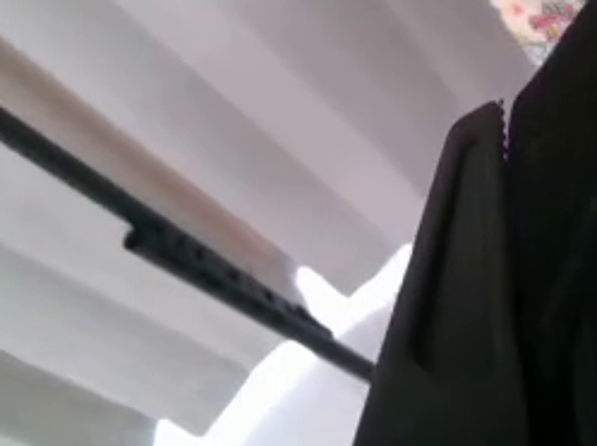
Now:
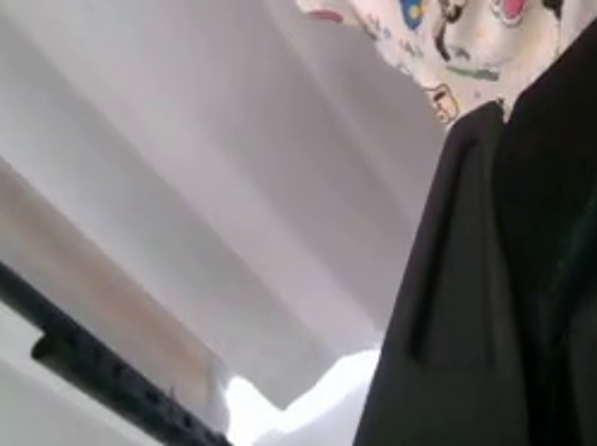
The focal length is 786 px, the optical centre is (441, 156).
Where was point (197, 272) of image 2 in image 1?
[254, 157]
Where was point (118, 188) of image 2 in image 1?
[169, 83]
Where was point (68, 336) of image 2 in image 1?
[153, 225]
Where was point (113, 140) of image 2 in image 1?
[158, 37]
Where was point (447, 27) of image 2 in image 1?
out of view
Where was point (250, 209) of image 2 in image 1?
[297, 93]
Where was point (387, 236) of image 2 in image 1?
[431, 107]
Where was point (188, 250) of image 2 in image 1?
[242, 137]
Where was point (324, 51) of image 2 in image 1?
out of view
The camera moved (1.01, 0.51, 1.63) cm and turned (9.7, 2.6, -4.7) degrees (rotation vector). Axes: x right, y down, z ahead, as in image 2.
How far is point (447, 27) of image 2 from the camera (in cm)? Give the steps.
Match in image 1: out of view, so can't triangulate
Depth ≈ 62.8 cm
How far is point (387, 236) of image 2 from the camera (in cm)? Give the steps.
Match in image 1: (431, 107)
Lens distortion: small
With the camera's turn undone = (431, 107) rotated by (-9.7, -2.6, 4.7) degrees = (394, 238)
Disparity in x = 394 - 387 = 7 px, too small to triangulate
Depth ≈ 127.1 cm
